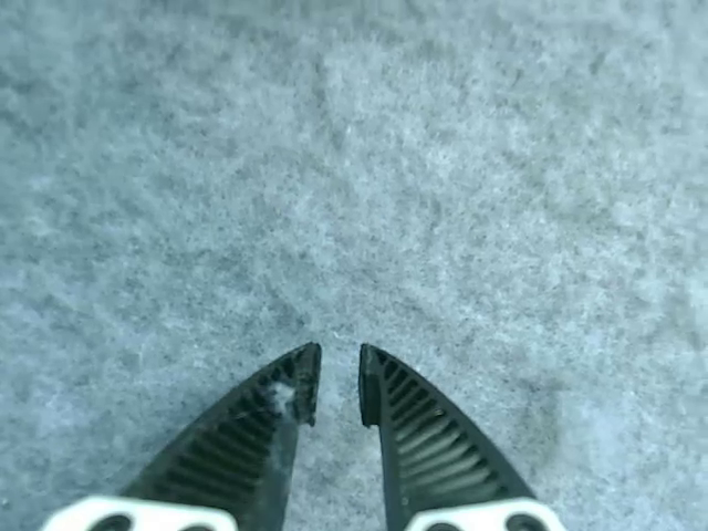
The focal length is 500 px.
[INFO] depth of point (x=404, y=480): 8.4 centimeters
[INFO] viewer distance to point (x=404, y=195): 14.1 centimeters
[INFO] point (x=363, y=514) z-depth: 13.1 centimeters
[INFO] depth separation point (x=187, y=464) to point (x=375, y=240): 5.3 centimeters
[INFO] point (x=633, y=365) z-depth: 15.2 centimeters
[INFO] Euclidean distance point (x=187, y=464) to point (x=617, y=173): 14.5 centimeters
